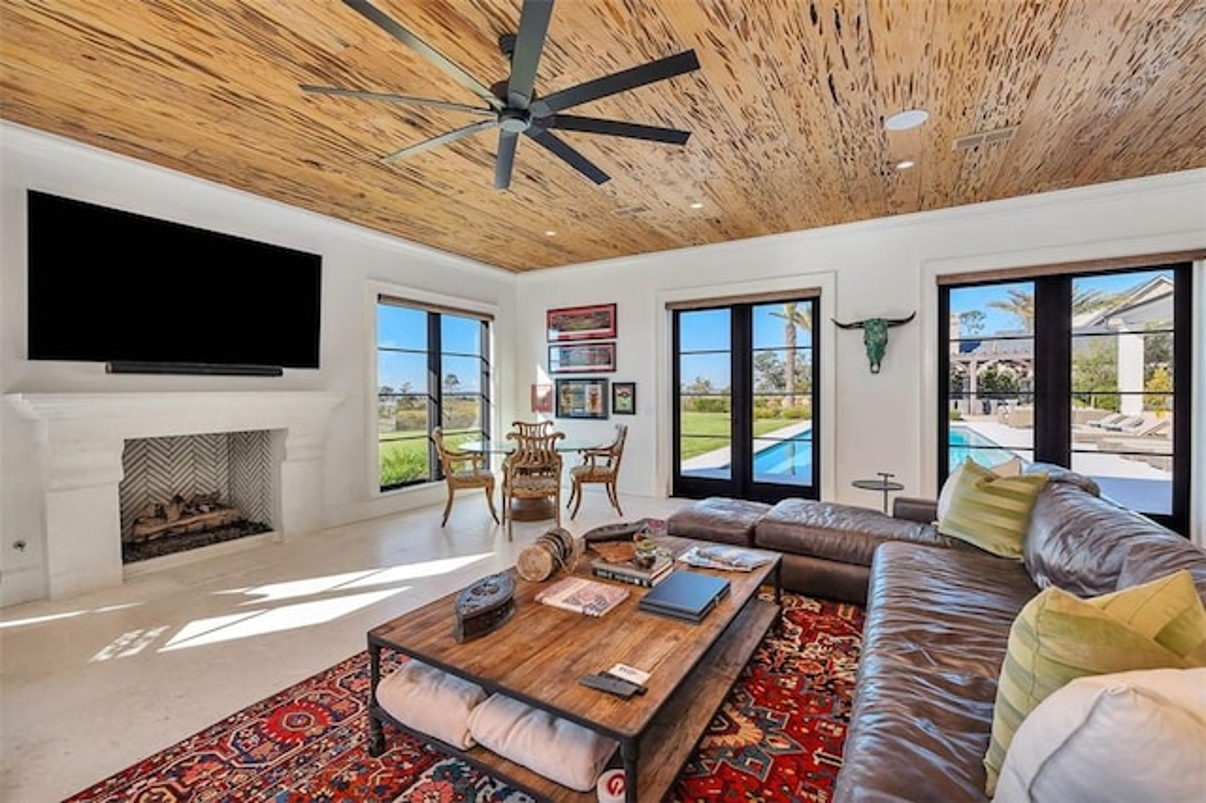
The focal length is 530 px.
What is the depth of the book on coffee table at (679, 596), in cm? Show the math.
Opposite edges: (639, 607), (730, 583)
True size ≈ 36.4 cm
Apparent size = √((730 - 639)² + (607 - 583)²) = 94 px
Distance = focal length × true size / apparent size = 530 × 36.4 / 94 = 205.2 cm
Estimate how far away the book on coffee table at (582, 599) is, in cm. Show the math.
Opposite edges: (535, 598), (629, 593)
True size ≈ 36.9 cm
Apparent size = √((629 - 535)² + (598 - 593)²) = 94 px
Distance = focal length × true size / apparent size = 530 × 36.9 / 94 = 208.1 cm
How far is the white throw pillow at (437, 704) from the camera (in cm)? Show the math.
Opposite edges: (380, 680), (470, 717)
True size ≈ 31.6 cm
Apparent size = √((470 - 380)² + (717 - 680)²) = 97 px
Distance = focal length × true size / apparent size = 530 × 31.6 / 97 = 172.7 cm
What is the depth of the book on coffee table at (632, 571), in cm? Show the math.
Opposite edges: (591, 572), (673, 566)
True size ≈ 35.6 cm
Apparent size = √((673 - 591)² + (572 - 566)²) = 82 px
Distance = focal length × true size / apparent size = 530 × 35.6 / 82 = 230.1 cm
